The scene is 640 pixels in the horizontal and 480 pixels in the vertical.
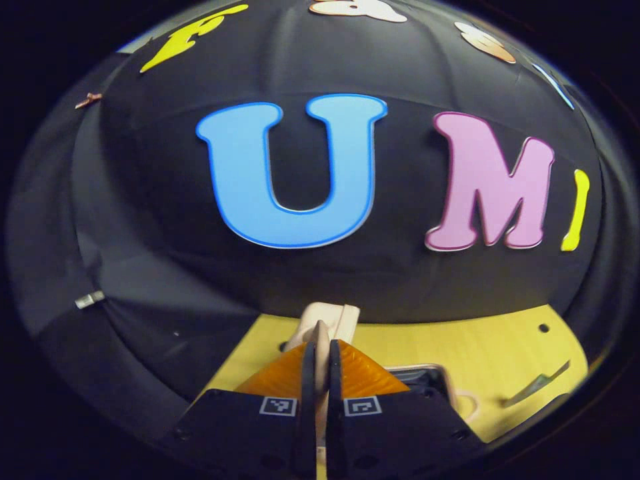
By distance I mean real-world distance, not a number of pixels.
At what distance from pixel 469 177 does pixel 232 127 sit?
0.433 m

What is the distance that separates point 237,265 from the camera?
46.2 cm

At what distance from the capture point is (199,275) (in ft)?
1.641

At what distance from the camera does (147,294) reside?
16.59 inches

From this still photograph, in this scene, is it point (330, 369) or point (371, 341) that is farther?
point (371, 341)

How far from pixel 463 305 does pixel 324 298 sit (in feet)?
1.277

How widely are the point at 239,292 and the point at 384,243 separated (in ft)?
1.313

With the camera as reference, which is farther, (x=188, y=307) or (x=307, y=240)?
(x=188, y=307)

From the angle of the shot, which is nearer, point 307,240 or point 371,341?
point 307,240

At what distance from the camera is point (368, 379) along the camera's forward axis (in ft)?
0.233

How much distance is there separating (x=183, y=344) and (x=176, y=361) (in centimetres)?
8.3

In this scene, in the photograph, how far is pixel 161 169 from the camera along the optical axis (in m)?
0.340

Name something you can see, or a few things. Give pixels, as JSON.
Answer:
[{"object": "tube", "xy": [536, 387]}]

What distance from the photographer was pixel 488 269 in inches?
15.49

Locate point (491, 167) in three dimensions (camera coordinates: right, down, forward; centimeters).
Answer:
(32.8, -16.2, 28.7)

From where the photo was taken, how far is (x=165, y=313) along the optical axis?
457 mm

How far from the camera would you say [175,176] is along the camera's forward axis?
1.143 feet

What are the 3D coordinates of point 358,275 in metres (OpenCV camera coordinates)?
(0.081, 0.086, 0.441)
